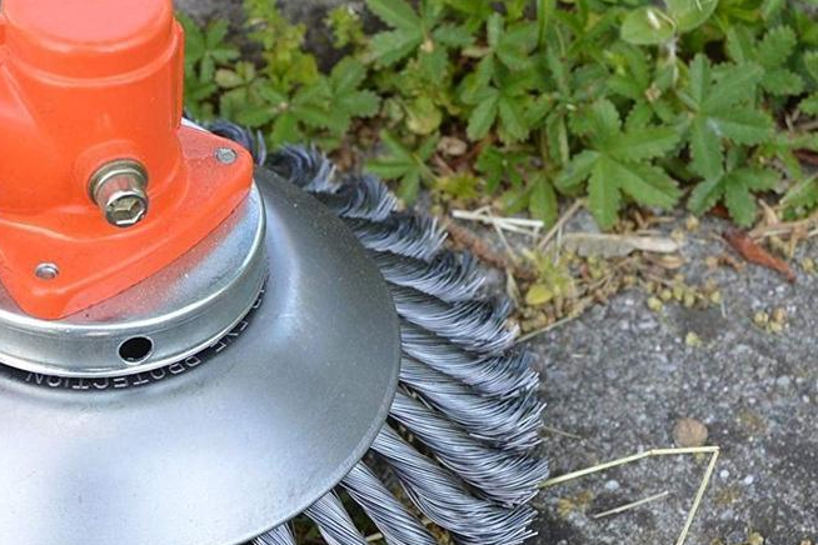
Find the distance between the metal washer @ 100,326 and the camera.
Approximately 0.421 metres.
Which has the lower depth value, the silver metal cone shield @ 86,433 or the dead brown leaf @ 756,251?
The silver metal cone shield.
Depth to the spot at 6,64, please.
Approximately 0.393 metres.
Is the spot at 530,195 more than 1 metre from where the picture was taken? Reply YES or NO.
NO.
